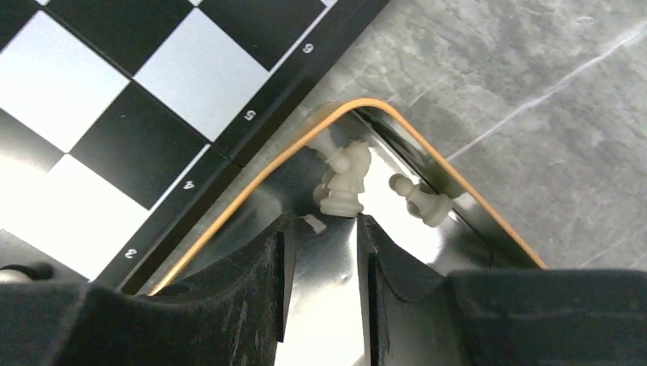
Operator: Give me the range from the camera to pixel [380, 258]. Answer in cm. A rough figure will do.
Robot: 10 cm.
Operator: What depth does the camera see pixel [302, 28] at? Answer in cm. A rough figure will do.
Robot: 13 cm.
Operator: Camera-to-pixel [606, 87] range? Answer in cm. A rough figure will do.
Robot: 18 cm.
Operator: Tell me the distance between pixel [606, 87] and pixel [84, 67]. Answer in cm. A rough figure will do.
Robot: 23 cm.
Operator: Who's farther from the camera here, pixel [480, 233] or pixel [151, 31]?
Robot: Pixel [480, 233].
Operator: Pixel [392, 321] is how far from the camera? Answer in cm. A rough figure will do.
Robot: 7 cm.
